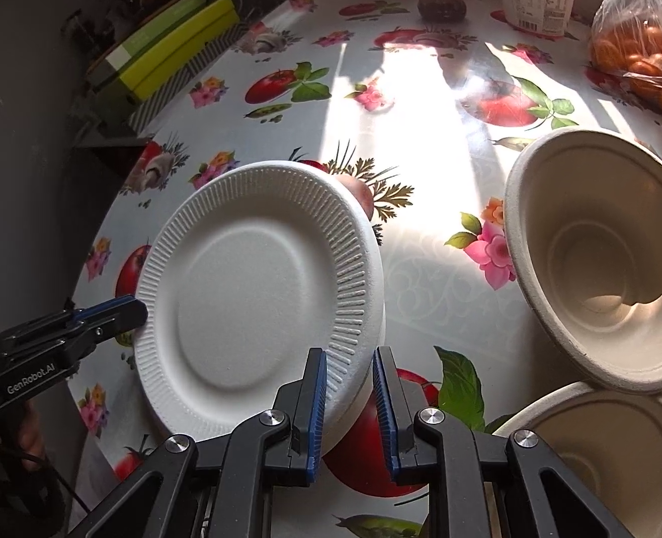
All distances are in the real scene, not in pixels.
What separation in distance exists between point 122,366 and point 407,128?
0.300m

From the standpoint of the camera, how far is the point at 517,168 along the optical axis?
0.369 feet

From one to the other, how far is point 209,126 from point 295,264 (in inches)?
10.11

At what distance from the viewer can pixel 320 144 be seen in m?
0.233

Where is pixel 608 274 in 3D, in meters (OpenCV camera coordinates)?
(0.153, 0.001, 0.120)

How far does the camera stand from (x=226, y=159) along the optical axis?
26.9cm

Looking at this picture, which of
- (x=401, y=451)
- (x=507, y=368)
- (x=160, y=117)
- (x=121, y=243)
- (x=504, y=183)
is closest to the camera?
(x=401, y=451)

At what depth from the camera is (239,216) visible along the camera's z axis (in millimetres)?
184

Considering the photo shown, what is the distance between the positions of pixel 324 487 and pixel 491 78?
0.332 m

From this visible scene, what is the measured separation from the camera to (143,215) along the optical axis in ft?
0.936

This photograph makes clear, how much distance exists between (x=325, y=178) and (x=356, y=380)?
100 mm

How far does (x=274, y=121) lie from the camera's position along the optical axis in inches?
10.62

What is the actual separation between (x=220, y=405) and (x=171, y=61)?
544 millimetres

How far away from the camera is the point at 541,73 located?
0.202 metres

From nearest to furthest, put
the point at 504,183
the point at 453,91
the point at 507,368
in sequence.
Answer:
the point at 507,368, the point at 504,183, the point at 453,91

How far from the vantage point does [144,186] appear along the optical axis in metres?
0.310

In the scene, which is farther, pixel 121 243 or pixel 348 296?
pixel 121 243

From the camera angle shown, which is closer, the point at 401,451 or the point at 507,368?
the point at 401,451

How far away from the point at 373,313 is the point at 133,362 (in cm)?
20.6

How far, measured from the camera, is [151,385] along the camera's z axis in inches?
6.31

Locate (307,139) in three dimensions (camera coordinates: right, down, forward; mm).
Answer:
(-20, -107, 241)

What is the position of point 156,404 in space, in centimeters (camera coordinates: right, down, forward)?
(-10.7, 8.1, 15.3)
